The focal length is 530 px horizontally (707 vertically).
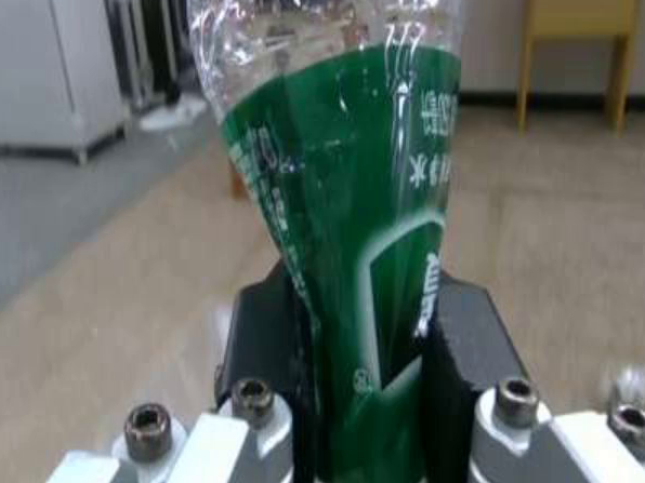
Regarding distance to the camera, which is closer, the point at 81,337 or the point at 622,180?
the point at 81,337

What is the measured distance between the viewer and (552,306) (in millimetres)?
1183

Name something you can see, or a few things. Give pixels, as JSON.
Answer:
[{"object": "bottle", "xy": [343, 198]}]

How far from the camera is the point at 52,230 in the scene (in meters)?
1.753

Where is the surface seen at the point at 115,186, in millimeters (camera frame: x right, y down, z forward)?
(-803, -160, 2023)

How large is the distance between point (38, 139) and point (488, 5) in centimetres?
182.6

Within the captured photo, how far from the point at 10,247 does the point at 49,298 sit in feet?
1.334

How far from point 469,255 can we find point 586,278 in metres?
0.275

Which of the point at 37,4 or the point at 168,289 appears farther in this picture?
the point at 37,4

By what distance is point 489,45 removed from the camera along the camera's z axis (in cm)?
218.2

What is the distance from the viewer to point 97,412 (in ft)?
3.367

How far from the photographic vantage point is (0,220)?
1864 millimetres

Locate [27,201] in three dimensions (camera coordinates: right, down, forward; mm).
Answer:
(-1134, -116, 1992)

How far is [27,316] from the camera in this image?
133.8 cm

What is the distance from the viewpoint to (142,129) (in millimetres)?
2564

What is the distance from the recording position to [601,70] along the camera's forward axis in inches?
81.53

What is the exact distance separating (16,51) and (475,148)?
5.688 feet

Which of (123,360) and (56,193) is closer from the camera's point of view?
(123,360)
